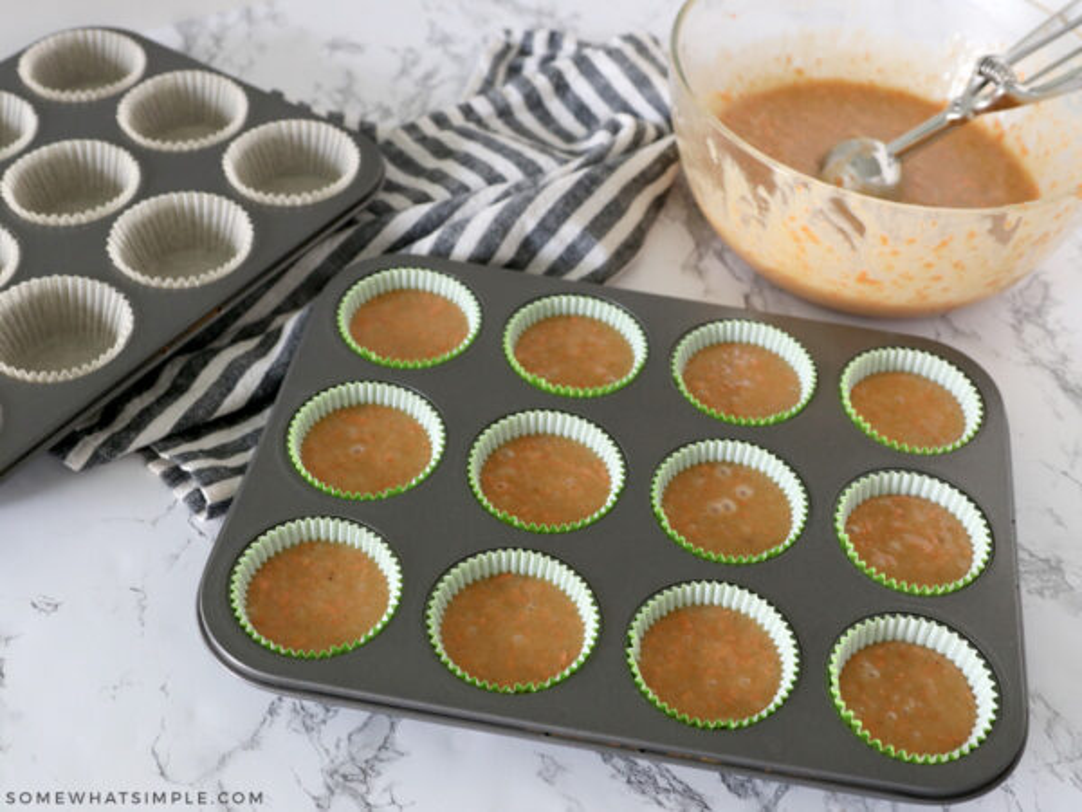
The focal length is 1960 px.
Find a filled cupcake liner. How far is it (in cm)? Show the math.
Position in the image: (520, 569)
Edge pixels: (428, 603), (599, 612)
Size in pixels = √((599 − 428)² + (612 − 603)²) = 171 px
Physical size ≈ 7.0 cm
Depth = focal length × physical size ÷ size in pixels = 1960 × 7.0 ÷ 171 = 80.2 cm
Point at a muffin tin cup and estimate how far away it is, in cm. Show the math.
Position in the image: (729, 603)
Edge pixels: (633, 618), (799, 666)
Size in pixels = √((799 − 633)² + (666 − 618)²) = 173 px
Physical size ≈ 7.0 cm
Depth = focal length × physical size ÷ size in pixels = 1960 × 7.0 ÷ 173 = 79.3 cm
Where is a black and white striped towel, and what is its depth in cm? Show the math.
Position in the image: (439, 193)
Edge pixels: (71, 464), (660, 69)
Size in pixels = √((660 − 71)² + (464 − 69)²) = 709 px
Physical size ≈ 34.9 cm
Depth = focal length × physical size ÷ size in pixels = 1960 × 34.9 ÷ 709 = 96.5 cm
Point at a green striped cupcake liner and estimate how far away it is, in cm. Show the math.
Position in the image: (302, 536)
Edge pixels: (229, 585), (397, 562)
Size in pixels = √((397 − 229)² + (585 − 562)²) = 170 px
Physical size ≈ 7.0 cm
Depth = focal length × physical size ÷ size in pixels = 1960 × 7.0 ÷ 170 = 80.7 cm
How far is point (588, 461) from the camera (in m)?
0.854
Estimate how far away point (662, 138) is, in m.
1.027
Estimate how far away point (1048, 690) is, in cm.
81.5
